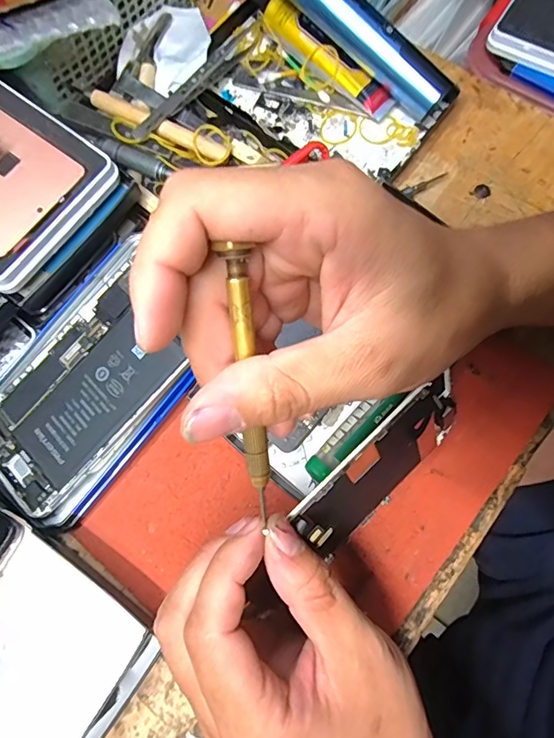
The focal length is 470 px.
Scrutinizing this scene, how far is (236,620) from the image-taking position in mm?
170

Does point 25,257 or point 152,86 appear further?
point 152,86

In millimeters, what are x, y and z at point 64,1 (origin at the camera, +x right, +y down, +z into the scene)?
(-123, -212, 271)

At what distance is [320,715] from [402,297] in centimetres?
15.4

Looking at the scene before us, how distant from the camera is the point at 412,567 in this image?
259mm

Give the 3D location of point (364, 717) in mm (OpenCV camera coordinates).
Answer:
(33, 131, 177)

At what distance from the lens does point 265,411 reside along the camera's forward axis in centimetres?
14.3

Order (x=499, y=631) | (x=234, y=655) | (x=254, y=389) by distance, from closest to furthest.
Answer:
(x=254, y=389)
(x=234, y=655)
(x=499, y=631)

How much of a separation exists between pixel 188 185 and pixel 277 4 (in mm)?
298

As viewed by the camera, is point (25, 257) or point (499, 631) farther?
point (499, 631)

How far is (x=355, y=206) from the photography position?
133mm

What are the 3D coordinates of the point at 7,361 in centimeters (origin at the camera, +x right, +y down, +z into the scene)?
(-16.7, -0.5, 29.1)

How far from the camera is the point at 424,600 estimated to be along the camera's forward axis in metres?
0.259

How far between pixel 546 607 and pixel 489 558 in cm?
5.9

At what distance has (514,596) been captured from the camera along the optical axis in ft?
1.364

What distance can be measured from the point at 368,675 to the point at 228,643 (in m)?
0.059

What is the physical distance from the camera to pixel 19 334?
11.72 inches

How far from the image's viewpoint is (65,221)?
0.273 meters

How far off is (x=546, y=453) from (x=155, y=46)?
0.438 meters

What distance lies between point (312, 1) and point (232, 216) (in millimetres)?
276

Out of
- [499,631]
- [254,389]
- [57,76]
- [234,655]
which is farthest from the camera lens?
[499,631]

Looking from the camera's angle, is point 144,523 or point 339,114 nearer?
point 144,523

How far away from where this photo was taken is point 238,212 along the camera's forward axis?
0.127 m
